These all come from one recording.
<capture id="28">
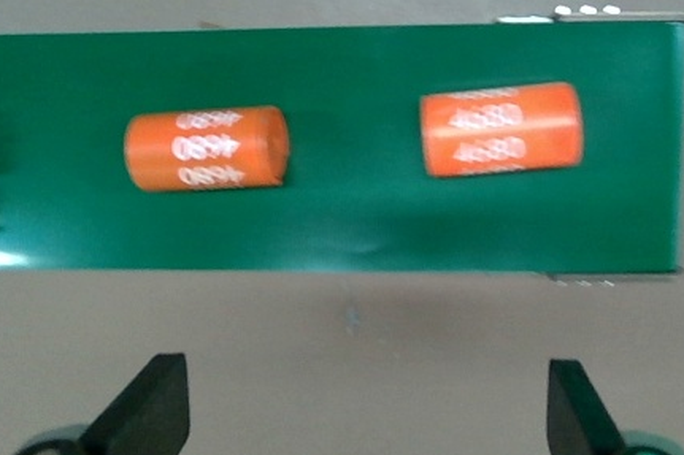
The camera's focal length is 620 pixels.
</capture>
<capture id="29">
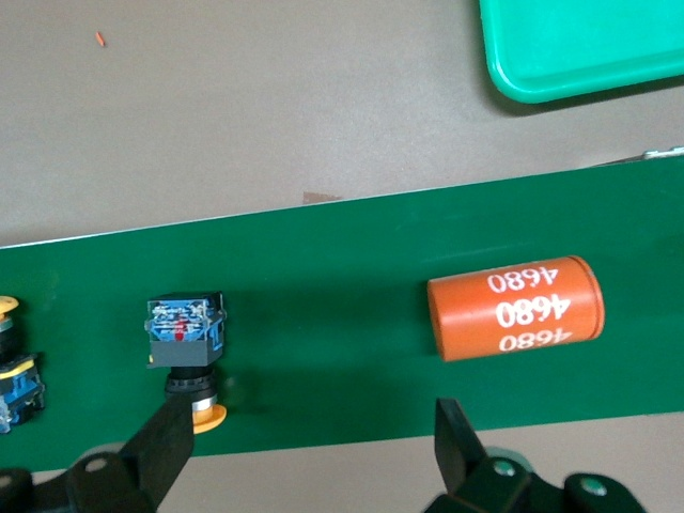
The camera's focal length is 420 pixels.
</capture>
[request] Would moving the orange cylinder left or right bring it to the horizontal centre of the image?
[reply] Left.
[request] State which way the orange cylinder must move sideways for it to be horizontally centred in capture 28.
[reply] Left.
